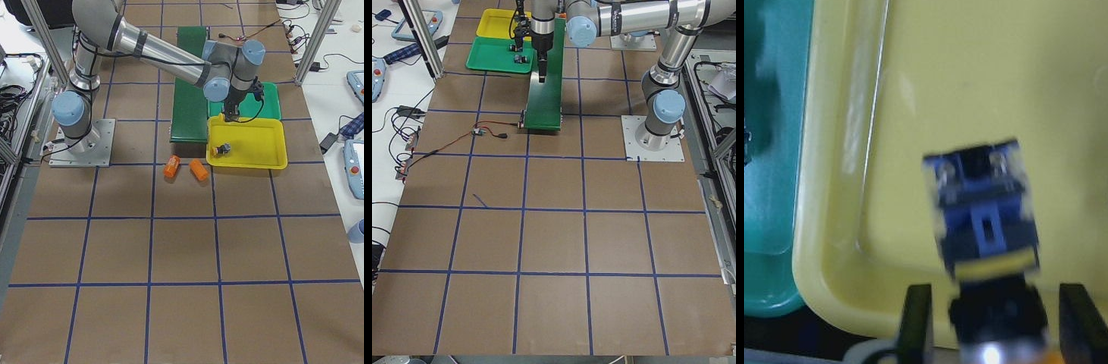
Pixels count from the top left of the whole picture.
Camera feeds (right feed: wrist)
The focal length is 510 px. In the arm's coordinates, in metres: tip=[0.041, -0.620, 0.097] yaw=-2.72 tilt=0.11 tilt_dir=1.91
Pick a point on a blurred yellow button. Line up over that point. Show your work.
Blurred yellow button: at (981, 225)
Spot straight below the gripper: (994, 314)
Gap right in the picture ≈ -0.003 m
Gap up in the picture ≈ 0.028 m
Picture right, in the arm's axes = (cos(yaw), sin(yaw)) = (cos(-2.72), sin(-2.72)) = (-0.912, -0.409)
Picture up, in the arm's axes = (-sin(yaw), cos(yaw)) = (0.409, -0.912)
Move = gap right * picture right + gap up * picture up = -0.003 * (-0.912, -0.409) + 0.028 * (0.409, -0.912) = (0.014, -0.024) m
New position = tip + move = (0.041, -0.620) + (0.014, -0.024) = (0.055, -0.644) m
Length of the move = sqrt(0.014^2 + (-0.024)^2) = 0.028 m
Lined up before the move (within 0.02 m)? 0.028 >= 0.02, so no
